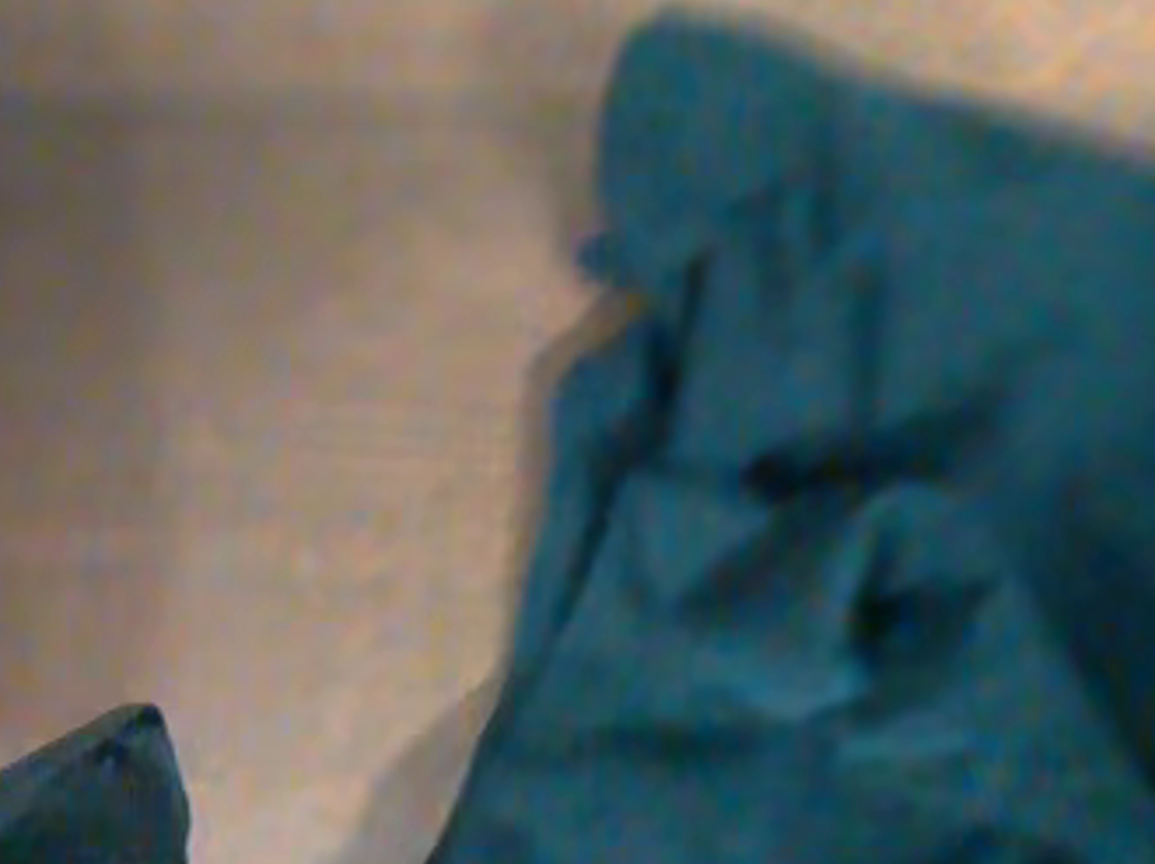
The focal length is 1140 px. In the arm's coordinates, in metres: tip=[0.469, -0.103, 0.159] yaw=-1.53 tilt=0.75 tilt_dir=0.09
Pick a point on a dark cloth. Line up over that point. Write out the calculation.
Dark cloth: pixel (1083, 449)
Where the gripper would land: (771, 721)
Gap right in the image ~ 0.074 m
Gap up in the image ~ 0.062 m
Image right, in the arm's axes = (cos(yaw), sin(yaw)) = (cos(-1.53), sin(-1.53)) = (0.041, -0.999)
Image up, in the arm's axes = (-sin(yaw), cos(yaw)) = (0.999, 0.041)
Move = gap right * image right + gap up * image up = 0.074 * (0.041, -0.999) + 0.062 * (0.999, 0.041) = (0.065, -0.071) m
Goal = tip + move = (0.469, -0.103) + (0.065, -0.071) = (0.534, -0.174) m
Length of the move = sqrt(0.065**2 + (-0.071)**2) = 0.096 m
Already lined up (within 0.02 m)? 0.096 >= 0.02, so no
